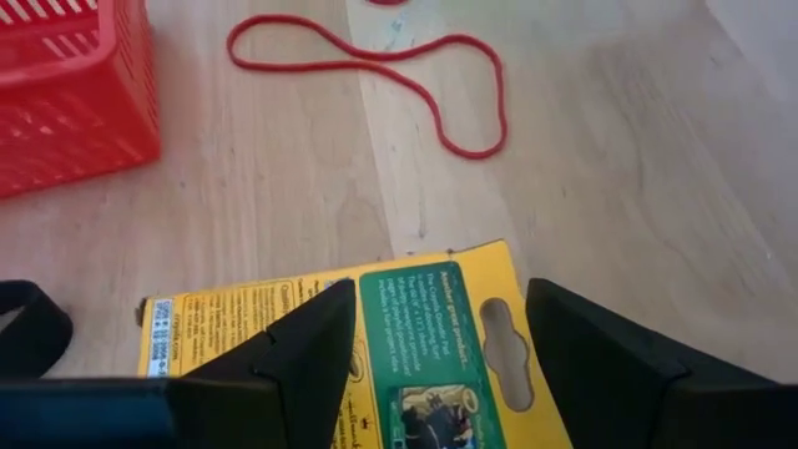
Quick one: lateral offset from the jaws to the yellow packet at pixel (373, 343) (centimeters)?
1.9 centimetres to the left
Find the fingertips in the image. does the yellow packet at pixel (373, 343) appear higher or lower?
lower
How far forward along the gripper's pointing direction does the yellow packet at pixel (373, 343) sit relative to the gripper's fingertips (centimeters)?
0.8 centimetres
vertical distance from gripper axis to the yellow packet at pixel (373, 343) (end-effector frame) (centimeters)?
2.2 centimetres down
